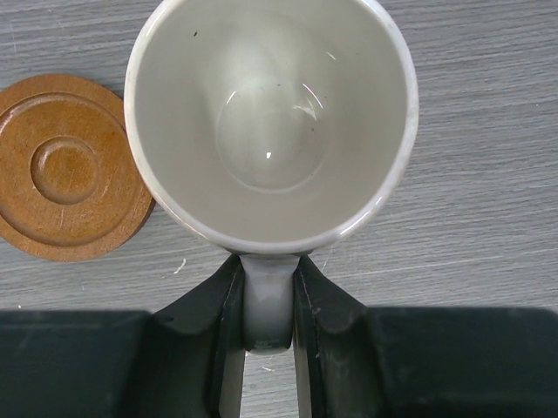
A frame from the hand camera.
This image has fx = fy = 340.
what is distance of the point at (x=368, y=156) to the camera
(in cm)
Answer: 11.6 cm
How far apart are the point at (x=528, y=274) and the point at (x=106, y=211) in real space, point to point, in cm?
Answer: 27.2 cm
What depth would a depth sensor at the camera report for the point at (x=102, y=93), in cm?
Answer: 19.4 cm
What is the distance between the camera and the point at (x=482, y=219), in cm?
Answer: 21.9 cm
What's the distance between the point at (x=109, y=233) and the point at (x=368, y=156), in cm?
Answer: 15.9 cm
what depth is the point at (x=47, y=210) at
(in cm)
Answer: 20.3 cm
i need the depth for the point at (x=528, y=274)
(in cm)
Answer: 22.4 cm
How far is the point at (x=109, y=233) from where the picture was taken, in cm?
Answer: 20.3 cm
